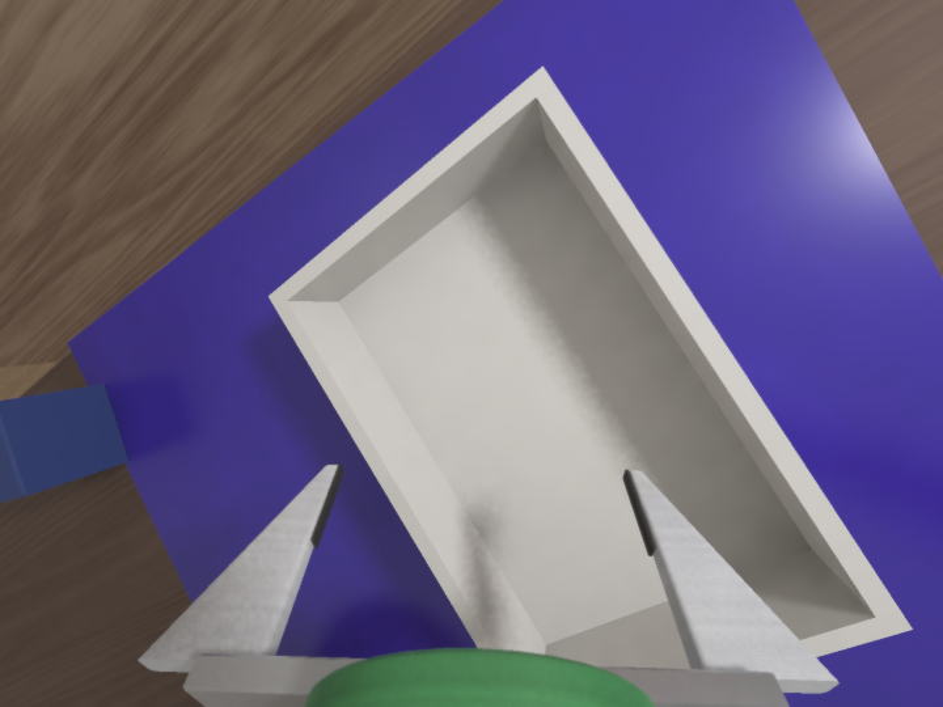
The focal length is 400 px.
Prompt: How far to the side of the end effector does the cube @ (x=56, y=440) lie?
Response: The horizontal offset in the image from the tool tip to the cube @ (x=56, y=440) is 25.3 cm left.

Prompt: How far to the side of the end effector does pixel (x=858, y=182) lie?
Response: The horizontal offset in the image from the tool tip to pixel (x=858, y=182) is 14.1 cm right.

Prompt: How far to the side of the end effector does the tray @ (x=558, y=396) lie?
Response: The horizontal offset in the image from the tool tip to the tray @ (x=558, y=396) is 3.6 cm right.

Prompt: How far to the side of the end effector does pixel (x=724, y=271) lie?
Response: The horizontal offset in the image from the tool tip to pixel (x=724, y=271) is 10.0 cm right.

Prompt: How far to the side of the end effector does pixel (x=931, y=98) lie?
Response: The horizontal offset in the image from the tool tip to pixel (x=931, y=98) is 16.0 cm right.

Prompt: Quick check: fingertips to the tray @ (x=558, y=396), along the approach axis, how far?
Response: Along the gripper's pointing direction, the tray @ (x=558, y=396) lies ahead of the fingertips by 6.1 cm.

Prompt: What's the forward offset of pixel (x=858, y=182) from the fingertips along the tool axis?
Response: Only counting the approach direction, pixel (x=858, y=182) is forward of the fingertip plane by 8.3 cm.

